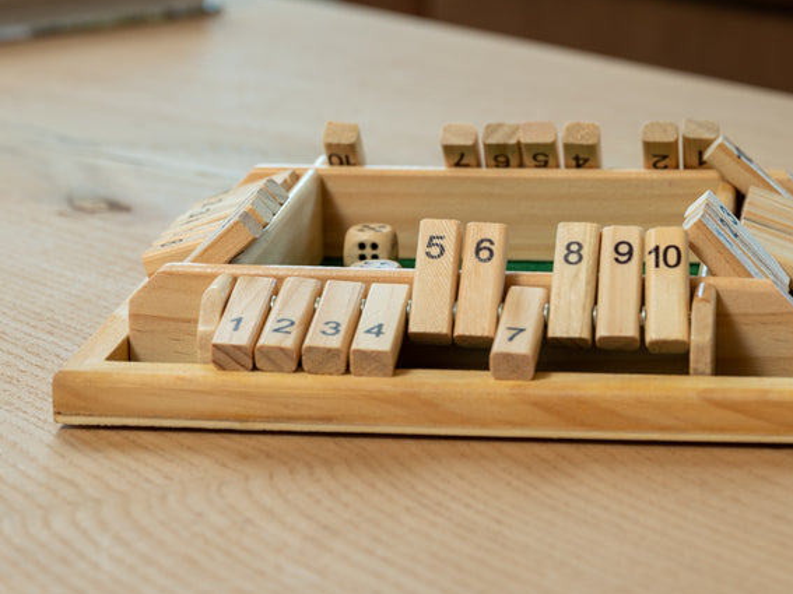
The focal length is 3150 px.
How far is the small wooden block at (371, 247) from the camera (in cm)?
126.9
